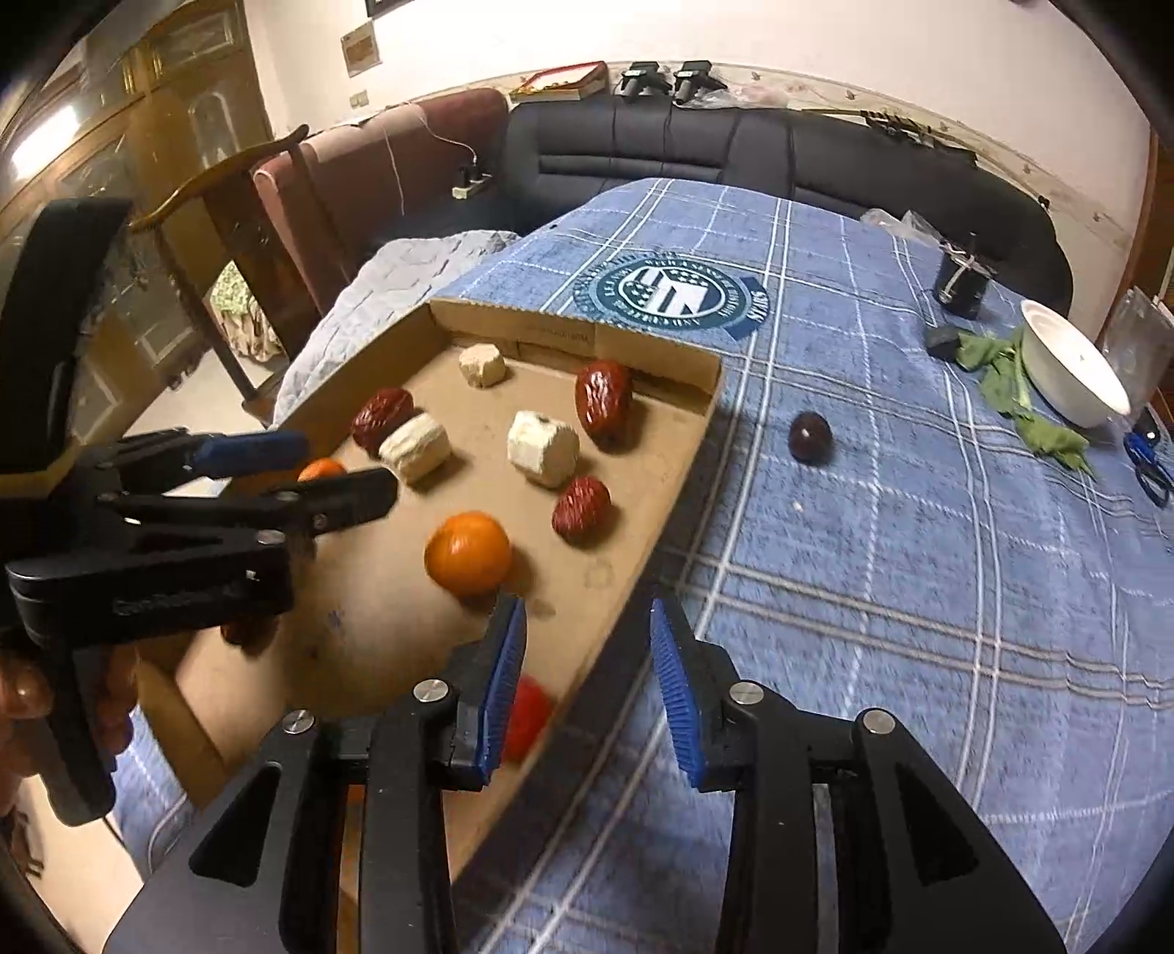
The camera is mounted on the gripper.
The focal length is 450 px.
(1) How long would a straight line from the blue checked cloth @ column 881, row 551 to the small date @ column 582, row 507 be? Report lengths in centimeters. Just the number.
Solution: 14.2
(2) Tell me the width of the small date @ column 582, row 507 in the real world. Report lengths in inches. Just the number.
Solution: 1.1
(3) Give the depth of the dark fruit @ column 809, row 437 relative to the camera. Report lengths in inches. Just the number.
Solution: 8.0
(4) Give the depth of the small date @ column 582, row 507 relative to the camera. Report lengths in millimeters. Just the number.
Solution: 184
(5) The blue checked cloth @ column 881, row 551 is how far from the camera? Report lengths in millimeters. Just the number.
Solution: 177
